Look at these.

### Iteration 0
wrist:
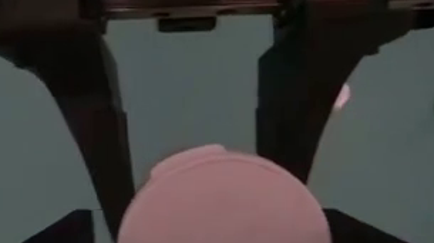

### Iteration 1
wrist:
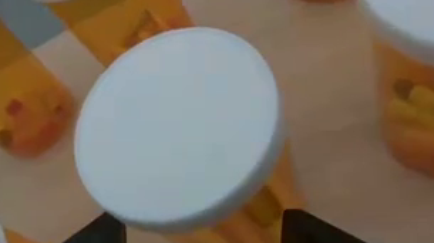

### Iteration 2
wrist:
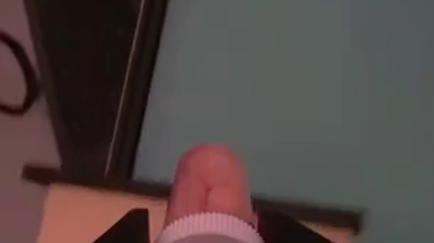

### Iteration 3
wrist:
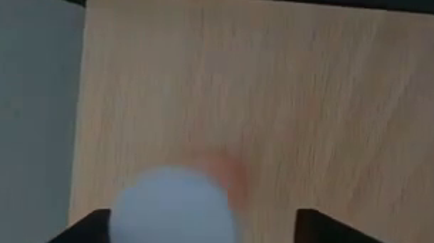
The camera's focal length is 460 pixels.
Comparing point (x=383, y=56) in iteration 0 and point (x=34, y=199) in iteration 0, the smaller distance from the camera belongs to point (x=34, y=199) in iteration 0.
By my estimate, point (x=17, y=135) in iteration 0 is 304 millimeters from the camera.
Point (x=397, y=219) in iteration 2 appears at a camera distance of 393 millimeters.
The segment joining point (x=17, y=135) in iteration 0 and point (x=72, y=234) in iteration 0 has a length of 243 millimeters.
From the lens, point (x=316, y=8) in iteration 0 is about 125 millimeters away.
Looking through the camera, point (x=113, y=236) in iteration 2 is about 87 millimeters away.
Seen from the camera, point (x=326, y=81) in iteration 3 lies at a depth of 141 millimeters.
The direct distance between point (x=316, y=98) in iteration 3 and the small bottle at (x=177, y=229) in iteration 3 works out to 71 millimeters.
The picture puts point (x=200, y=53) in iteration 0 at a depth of 359 millimeters.
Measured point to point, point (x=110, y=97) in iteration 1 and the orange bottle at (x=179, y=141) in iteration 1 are 21 millimeters apart.
